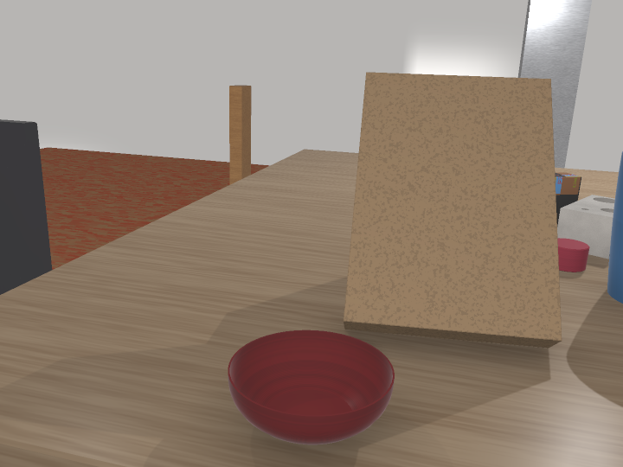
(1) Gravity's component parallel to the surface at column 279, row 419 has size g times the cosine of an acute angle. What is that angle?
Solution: 4 deg.
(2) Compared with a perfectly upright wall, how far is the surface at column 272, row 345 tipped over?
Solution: 9 deg.
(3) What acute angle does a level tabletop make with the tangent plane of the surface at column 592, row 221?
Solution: 90 deg.
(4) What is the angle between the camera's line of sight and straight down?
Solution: 73 deg.
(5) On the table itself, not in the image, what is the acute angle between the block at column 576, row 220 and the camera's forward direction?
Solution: 42 deg.
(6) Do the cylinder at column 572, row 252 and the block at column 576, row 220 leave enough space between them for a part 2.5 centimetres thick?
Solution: Yes.
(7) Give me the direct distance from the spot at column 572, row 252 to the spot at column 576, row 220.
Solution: 8.3 centimetres.
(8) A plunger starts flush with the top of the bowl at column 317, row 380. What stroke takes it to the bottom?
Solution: 3.0 centimetres.
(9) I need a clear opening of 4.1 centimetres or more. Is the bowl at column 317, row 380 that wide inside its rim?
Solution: Yes.
